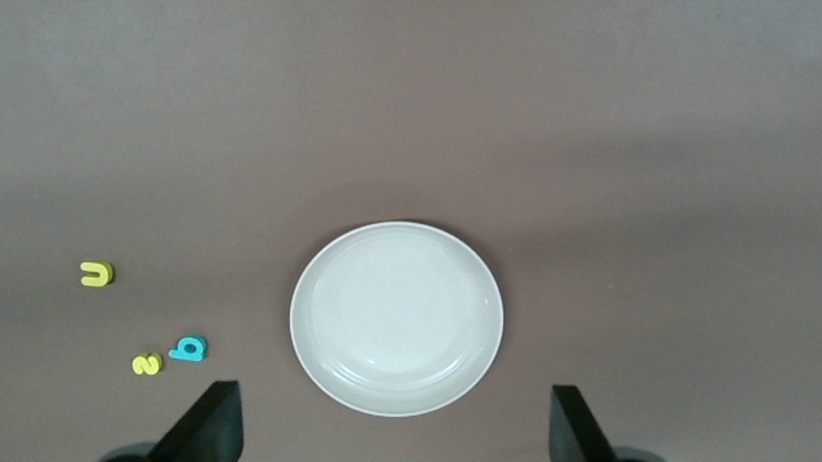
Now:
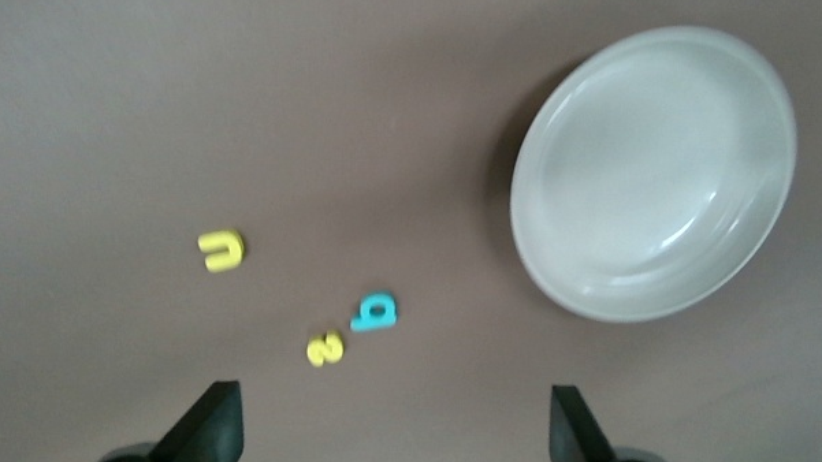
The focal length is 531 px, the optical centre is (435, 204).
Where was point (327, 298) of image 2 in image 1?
[158, 329]
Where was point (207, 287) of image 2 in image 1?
[77, 295]
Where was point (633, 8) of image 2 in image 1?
[410, 202]
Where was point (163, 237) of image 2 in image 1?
[60, 254]
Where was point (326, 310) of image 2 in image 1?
[155, 337]
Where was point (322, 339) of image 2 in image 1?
[146, 357]
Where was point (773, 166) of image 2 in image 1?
[490, 333]
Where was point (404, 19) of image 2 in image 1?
[254, 167]
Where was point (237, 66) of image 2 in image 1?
[141, 164]
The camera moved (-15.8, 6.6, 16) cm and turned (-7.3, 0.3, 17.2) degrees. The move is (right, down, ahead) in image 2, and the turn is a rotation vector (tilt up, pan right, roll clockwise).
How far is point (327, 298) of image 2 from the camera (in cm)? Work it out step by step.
Match in image 1: (158, 329)
Lens distortion: small
Corrected for the turn = (158, 329) rotated by (7.3, -0.3, -17.2) degrees = (201, 334)
Parallax in x = 201 - 327 = -126 px
Pixels from centre = 201 - 435 = -234 px
Depth = (focal length × move right - pixels from centre × move ahead) / parallax = (531 × (-15.8) - (-234) × 16) / (-126) = (-8389.8 - (-3744)) / (-126) = -4645.8 / (-126) = 36.9 cm
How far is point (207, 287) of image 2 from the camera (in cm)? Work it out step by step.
Match in image 1: (77, 295)
Lens distortion: small
Corrected for the turn = (77, 295) rotated by (7.3, -0.3, -17.2) degrees = (114, 327)
Parallax in x = 114 - 207 = -93 px
Pixels from centre = 114 - 435 = -321 px
Depth = (focal length × move right - pixels from centre × move ahead) / parallax = (531 × (-15.8) - (-321) × 16) / (-93) = (-8389.8 - (-5136)) / (-93) = -3253.8 / (-93) = 35.0 cm
